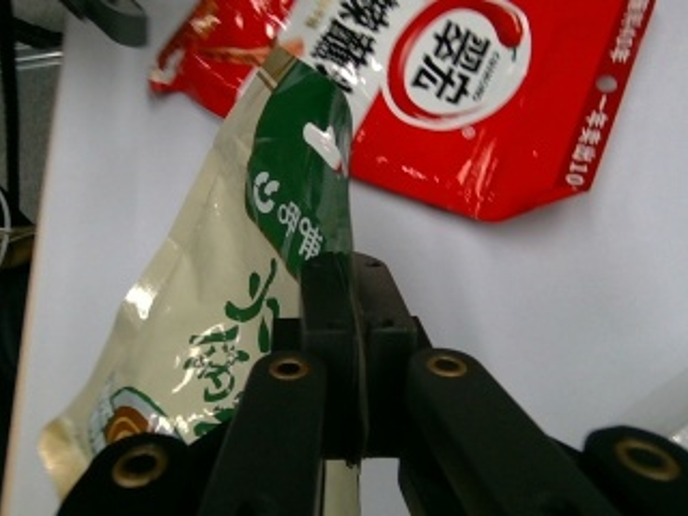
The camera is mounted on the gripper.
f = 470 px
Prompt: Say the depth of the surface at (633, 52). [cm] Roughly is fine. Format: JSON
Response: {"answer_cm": 22}

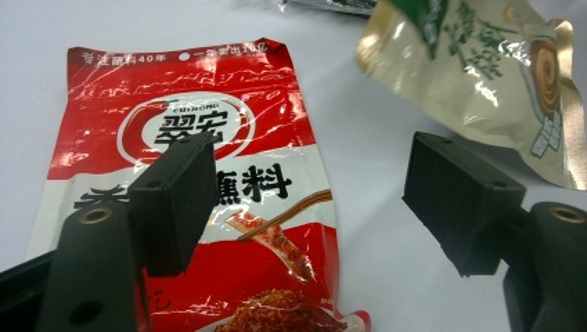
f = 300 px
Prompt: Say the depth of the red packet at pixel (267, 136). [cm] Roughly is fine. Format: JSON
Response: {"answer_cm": 19}

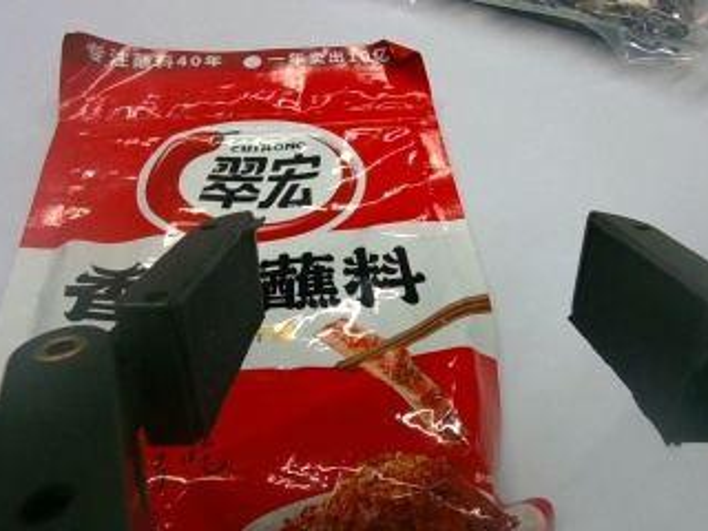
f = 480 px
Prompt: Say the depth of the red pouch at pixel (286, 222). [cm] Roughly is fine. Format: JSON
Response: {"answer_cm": 18}

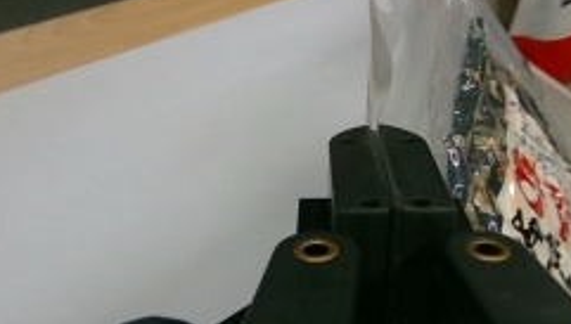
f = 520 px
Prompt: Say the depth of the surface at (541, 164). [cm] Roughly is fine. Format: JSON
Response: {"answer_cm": 17}

